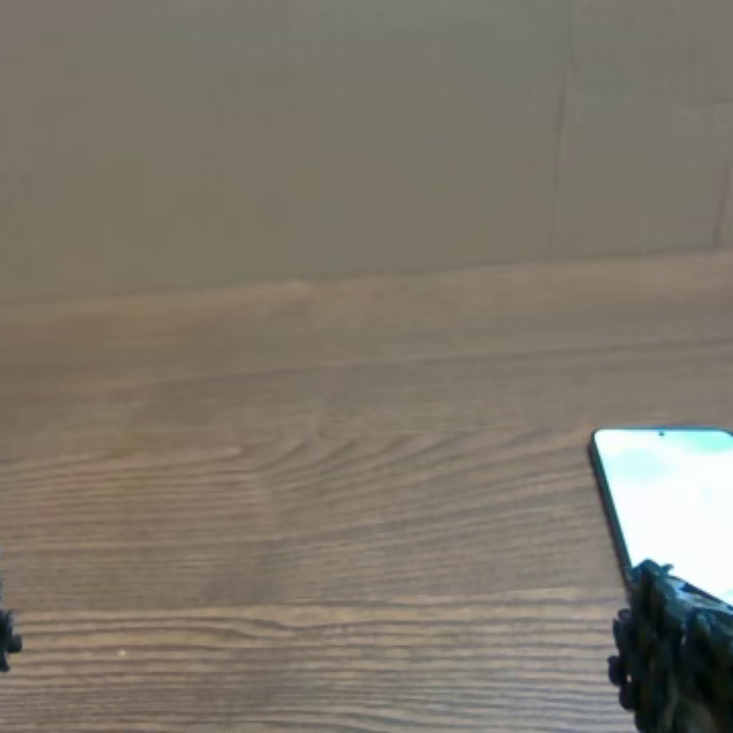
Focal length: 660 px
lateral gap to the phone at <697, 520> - right by 173 mm
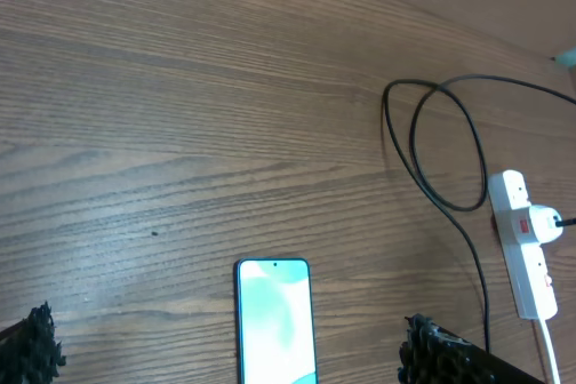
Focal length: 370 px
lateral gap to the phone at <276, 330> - right by 35 mm
